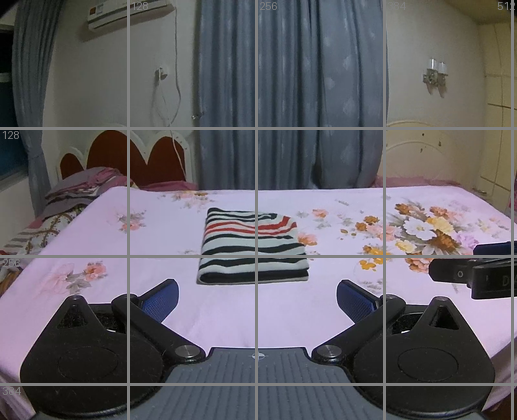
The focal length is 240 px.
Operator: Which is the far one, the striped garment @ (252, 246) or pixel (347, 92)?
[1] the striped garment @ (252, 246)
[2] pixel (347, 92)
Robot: [2]
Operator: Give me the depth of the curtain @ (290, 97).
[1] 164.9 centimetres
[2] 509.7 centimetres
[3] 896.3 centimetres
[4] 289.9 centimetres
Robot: [1]
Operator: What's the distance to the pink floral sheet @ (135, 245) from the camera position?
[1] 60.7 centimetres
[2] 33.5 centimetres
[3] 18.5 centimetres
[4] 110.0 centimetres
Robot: [1]
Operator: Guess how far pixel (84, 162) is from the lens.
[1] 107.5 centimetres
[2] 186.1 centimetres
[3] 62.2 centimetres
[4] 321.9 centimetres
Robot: [2]
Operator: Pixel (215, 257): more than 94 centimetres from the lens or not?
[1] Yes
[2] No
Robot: [2]
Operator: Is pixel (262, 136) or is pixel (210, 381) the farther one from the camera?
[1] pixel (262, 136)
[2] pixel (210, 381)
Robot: [1]
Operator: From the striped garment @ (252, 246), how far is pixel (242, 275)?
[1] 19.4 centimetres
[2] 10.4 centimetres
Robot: [2]
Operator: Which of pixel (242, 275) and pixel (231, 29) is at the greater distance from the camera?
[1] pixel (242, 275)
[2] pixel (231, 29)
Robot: [2]
